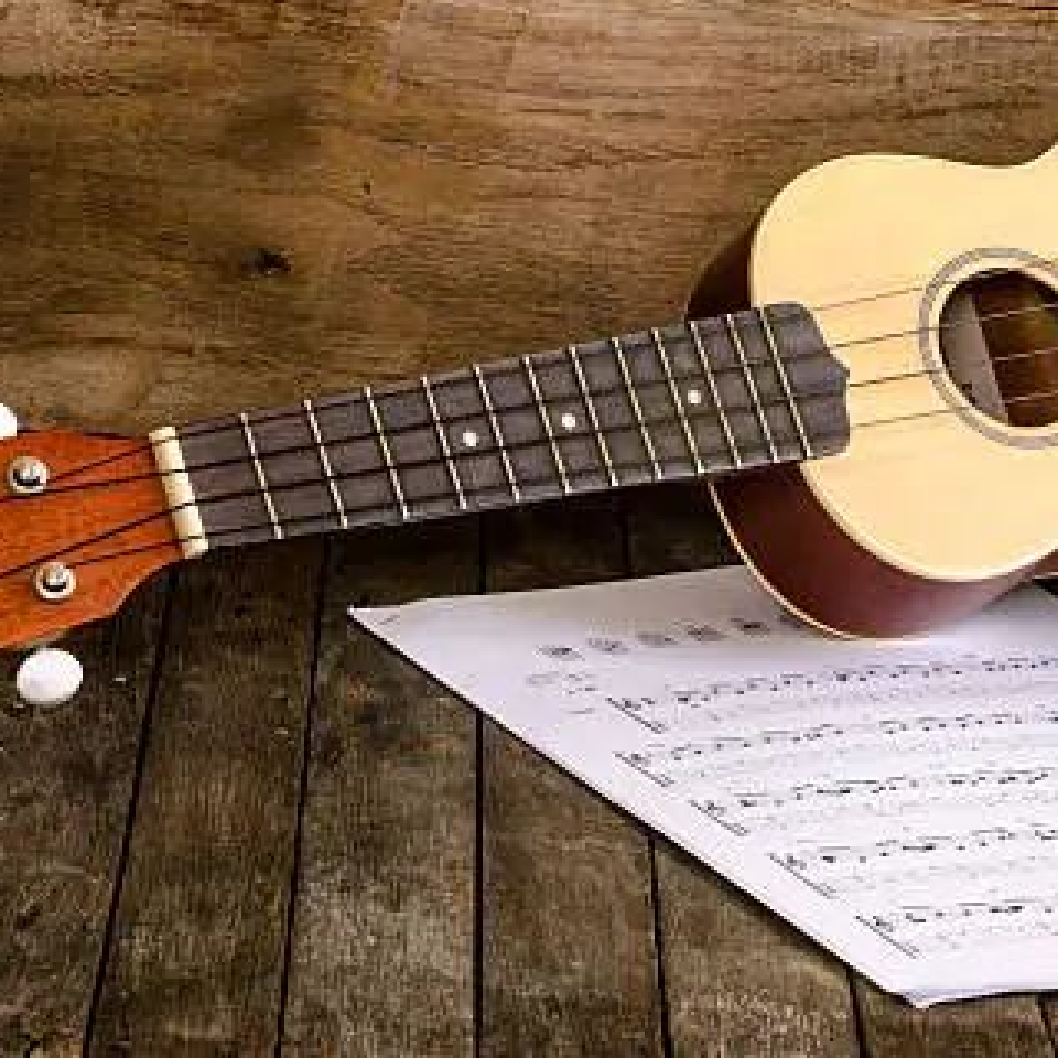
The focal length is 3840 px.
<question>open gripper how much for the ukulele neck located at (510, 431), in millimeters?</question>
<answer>Something like 40 millimeters.</answer>
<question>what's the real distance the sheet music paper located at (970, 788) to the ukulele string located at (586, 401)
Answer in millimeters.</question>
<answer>Straight line: 154 millimeters.</answer>
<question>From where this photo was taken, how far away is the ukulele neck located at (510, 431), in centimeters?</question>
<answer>Depth: 108.1 centimeters.</answer>
